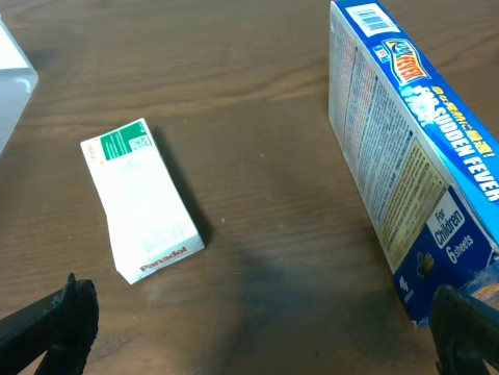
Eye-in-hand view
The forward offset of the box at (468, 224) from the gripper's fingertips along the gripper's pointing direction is 2.6 centimeters.
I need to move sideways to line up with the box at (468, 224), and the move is 6.9 centimeters right.
